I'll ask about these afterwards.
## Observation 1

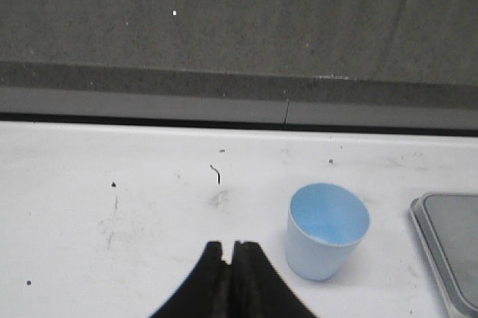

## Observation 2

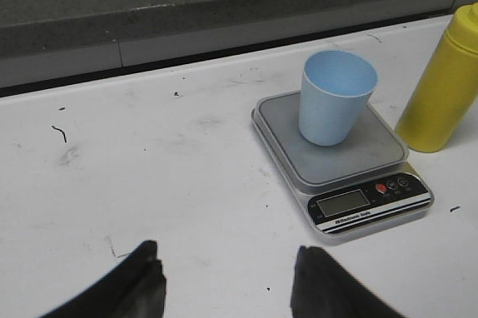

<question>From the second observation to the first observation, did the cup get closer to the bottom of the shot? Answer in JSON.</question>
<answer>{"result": "yes"}</answer>
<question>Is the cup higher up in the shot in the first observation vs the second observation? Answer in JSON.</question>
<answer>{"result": "no"}</answer>
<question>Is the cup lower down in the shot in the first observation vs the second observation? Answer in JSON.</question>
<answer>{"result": "yes"}</answer>
